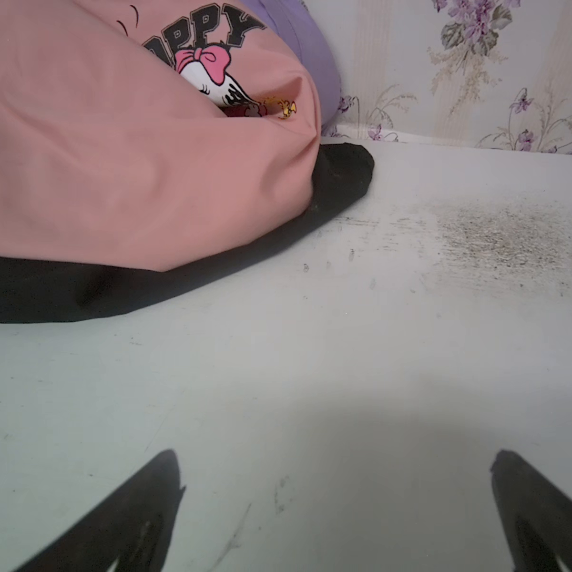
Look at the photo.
To grasp the plain black cloth at (116, 292), the jaws have to slide left.
The remaining forward travel before the fingers are even with the plain black cloth at (116, 292) is 13 centimeters.
